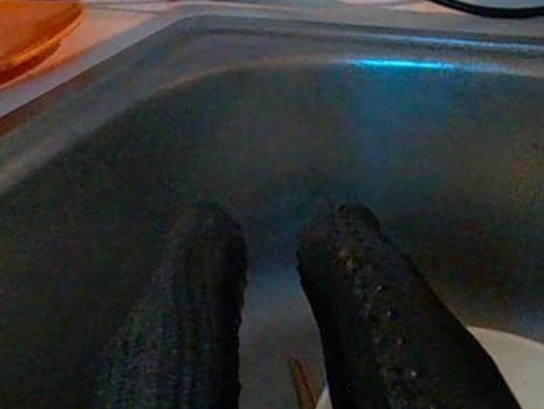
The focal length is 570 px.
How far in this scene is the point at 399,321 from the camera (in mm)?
69

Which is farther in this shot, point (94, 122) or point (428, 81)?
point (428, 81)

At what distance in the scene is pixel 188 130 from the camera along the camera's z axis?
28.0 centimetres

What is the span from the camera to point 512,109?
28.7 cm

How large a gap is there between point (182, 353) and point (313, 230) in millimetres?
37

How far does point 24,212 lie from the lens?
0.660ft

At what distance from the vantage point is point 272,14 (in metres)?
0.352

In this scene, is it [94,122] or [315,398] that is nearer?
[94,122]

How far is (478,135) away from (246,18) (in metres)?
0.152

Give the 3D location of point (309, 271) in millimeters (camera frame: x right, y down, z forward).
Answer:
(6, 10, 89)

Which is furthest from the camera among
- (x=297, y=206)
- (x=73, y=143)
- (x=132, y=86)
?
(x=297, y=206)

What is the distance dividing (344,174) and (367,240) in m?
0.239

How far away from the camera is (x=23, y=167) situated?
203 mm

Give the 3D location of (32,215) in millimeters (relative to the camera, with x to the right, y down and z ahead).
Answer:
(-89, 4, 204)

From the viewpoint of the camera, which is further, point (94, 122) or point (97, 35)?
point (97, 35)

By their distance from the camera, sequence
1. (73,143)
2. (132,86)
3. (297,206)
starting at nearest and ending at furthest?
(73,143) < (132,86) < (297,206)

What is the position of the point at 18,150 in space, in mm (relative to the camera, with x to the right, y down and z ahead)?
(-97, -21, 209)

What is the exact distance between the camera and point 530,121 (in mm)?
287

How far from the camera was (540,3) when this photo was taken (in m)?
0.328

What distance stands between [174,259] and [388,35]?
260 mm

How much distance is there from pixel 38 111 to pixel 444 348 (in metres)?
0.218

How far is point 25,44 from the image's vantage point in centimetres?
27.2
